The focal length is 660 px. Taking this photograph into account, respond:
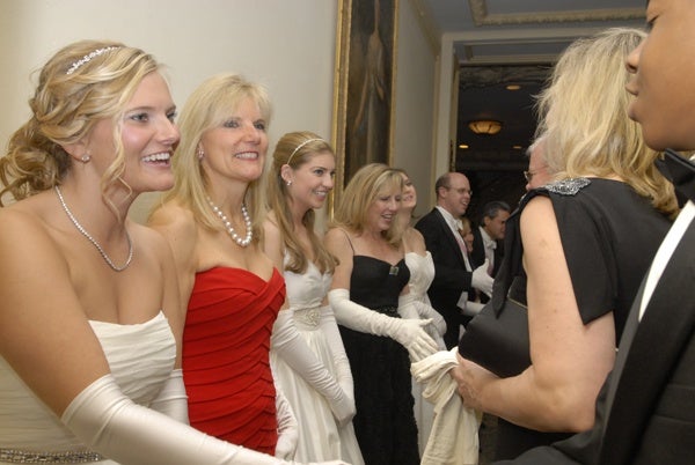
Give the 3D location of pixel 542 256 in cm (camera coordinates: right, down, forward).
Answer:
(39, 5, 132)

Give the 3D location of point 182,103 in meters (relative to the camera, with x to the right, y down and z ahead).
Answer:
(-0.66, -0.52, 2.67)

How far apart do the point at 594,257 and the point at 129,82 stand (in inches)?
44.2

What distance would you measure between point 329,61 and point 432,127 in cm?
451

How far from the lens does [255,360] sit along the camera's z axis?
7.38ft

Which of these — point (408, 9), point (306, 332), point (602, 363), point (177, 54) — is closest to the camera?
point (602, 363)

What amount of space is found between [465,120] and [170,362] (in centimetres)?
1335

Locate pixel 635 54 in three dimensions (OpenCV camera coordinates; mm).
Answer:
(481, -297, 1105)

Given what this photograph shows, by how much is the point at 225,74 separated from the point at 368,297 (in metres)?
1.84

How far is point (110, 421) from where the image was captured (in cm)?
134

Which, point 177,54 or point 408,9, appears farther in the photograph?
point 408,9

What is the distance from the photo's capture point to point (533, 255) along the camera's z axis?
4.37 feet

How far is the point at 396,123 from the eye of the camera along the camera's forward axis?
654 cm

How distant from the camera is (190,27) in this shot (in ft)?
8.86

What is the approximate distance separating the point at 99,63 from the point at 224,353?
1006 millimetres

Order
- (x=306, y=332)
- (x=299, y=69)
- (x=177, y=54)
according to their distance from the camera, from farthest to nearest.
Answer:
(x=299, y=69), (x=306, y=332), (x=177, y=54)

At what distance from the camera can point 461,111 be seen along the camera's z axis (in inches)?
539

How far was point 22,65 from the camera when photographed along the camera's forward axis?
183cm

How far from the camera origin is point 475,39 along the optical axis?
8.64 m

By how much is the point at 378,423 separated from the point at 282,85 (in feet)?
6.23

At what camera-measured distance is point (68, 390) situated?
4.37 ft

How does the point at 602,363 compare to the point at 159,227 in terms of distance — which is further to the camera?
the point at 159,227
